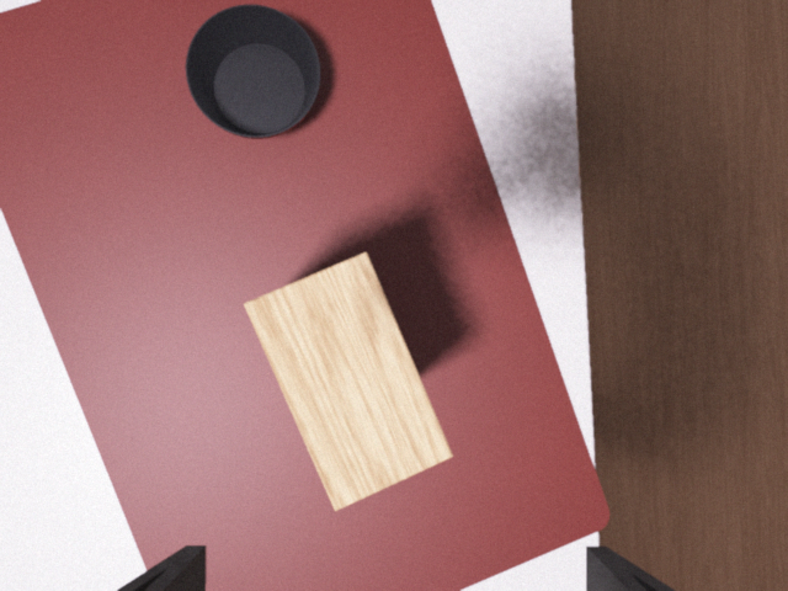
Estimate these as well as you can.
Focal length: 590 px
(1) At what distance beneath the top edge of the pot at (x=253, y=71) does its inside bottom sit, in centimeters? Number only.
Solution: 4.1
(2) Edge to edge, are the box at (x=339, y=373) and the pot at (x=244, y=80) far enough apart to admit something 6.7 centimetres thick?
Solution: yes
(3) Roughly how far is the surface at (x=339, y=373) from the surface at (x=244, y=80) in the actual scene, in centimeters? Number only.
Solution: 29.9
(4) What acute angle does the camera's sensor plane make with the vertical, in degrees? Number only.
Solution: 83
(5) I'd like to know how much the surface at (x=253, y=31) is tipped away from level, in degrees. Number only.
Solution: 69
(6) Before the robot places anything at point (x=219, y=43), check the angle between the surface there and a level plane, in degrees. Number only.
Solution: 69
